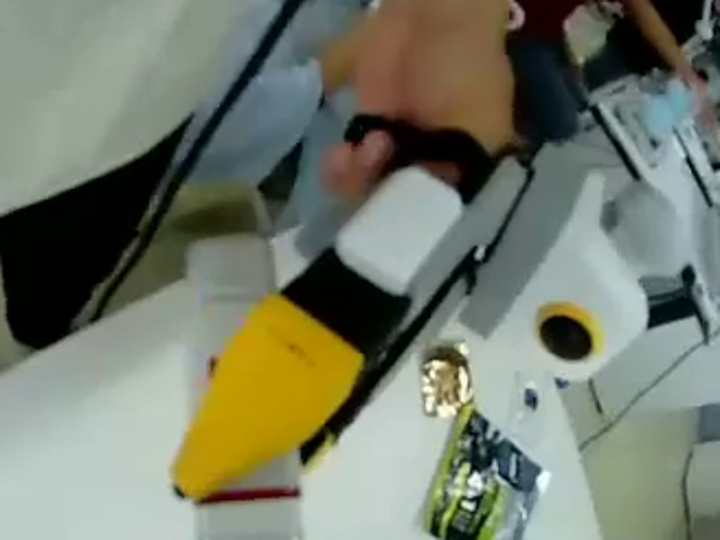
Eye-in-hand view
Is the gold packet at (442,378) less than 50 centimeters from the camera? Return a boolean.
True

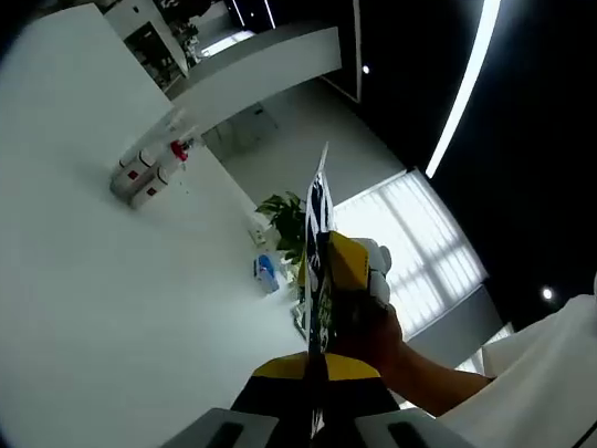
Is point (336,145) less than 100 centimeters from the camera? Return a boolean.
False

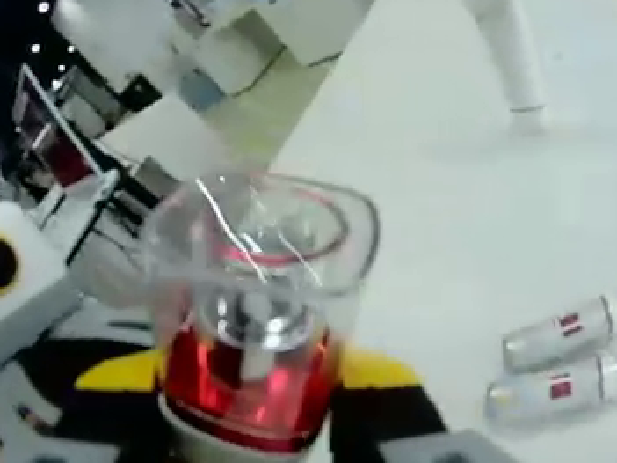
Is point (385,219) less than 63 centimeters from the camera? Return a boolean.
True

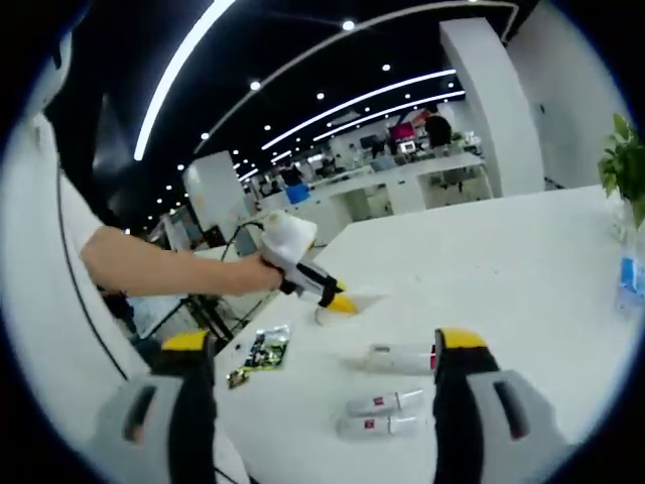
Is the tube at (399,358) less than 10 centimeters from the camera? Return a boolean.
False

